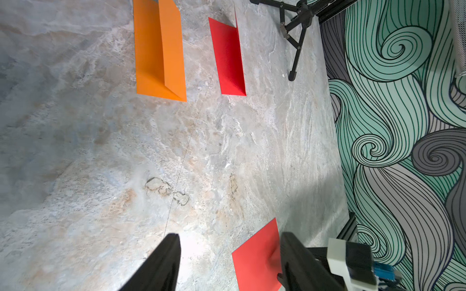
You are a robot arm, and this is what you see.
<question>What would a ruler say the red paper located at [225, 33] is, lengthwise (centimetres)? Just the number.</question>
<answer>12.0</answer>
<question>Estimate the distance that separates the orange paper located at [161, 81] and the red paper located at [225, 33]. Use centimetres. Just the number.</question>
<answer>15.8</answer>
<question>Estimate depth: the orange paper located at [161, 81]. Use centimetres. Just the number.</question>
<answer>20.7</answer>
